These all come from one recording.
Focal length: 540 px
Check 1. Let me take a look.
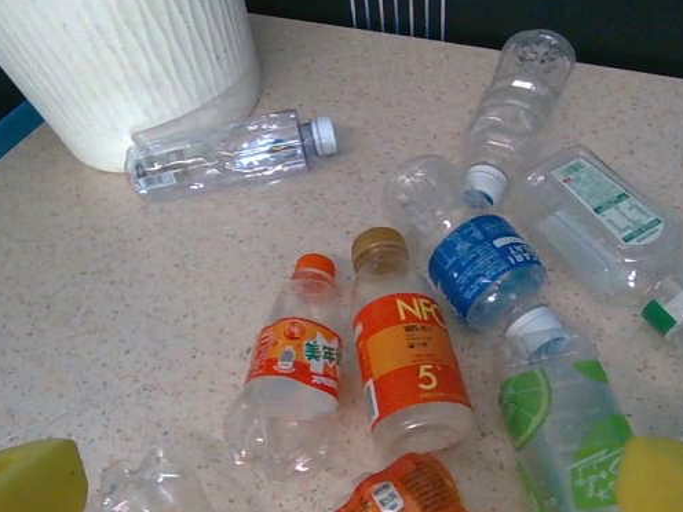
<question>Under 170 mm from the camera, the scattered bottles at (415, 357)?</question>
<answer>no</answer>
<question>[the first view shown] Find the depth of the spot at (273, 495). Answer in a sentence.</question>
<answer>Seen from the camera, the spot at (273, 495) lies at a depth of 319 mm.</answer>
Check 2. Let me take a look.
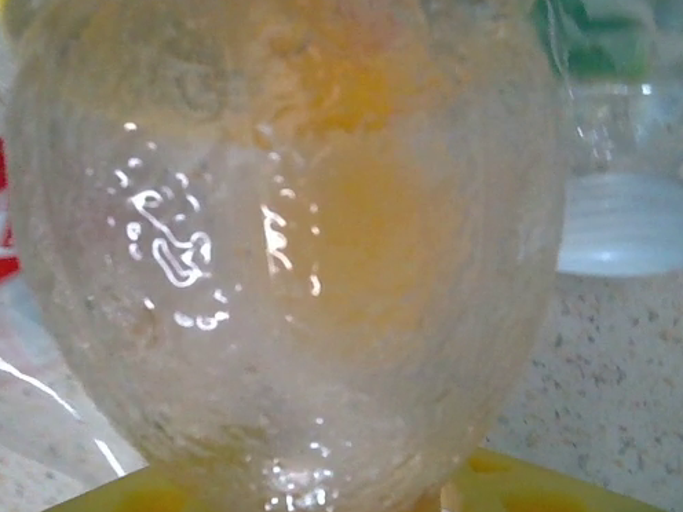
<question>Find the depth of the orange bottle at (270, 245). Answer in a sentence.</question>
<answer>The orange bottle at (270, 245) has a depth from the camera of 64 mm.</answer>
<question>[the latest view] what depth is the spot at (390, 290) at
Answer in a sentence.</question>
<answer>The camera depth at the spot at (390, 290) is 65 mm.</answer>
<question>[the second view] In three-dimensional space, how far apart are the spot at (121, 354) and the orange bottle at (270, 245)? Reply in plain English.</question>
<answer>Straight-line distance, the spot at (121, 354) to the orange bottle at (270, 245): 22 mm.</answer>
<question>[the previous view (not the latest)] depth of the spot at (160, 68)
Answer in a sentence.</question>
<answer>In camera coordinates, the spot at (160, 68) has a depth of 447 mm.</answer>
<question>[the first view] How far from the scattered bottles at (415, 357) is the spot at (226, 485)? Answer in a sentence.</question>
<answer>The scattered bottles at (415, 357) lie at a distance from the spot at (226, 485) of about 144 mm.</answer>
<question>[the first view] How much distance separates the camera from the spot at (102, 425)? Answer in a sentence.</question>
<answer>Along the camera's viewing axis, the spot at (102, 425) is 365 mm out.</answer>
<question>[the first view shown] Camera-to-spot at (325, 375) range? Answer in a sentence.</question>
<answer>The spot at (325, 375) lies at roughly 317 mm from the camera.</answer>
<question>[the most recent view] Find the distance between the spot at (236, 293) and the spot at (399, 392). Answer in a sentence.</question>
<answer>The direct distance between the spot at (236, 293) and the spot at (399, 392) works out to 23 mm.</answer>
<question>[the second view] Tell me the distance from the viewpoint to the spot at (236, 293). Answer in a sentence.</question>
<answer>From where the picture was taken, the spot at (236, 293) is about 62 mm away.</answer>
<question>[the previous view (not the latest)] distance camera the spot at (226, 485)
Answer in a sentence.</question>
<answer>In camera coordinates, the spot at (226, 485) has a depth of 327 mm.</answer>
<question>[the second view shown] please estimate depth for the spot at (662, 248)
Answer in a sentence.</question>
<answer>The spot at (662, 248) is at a depth of 121 mm.</answer>
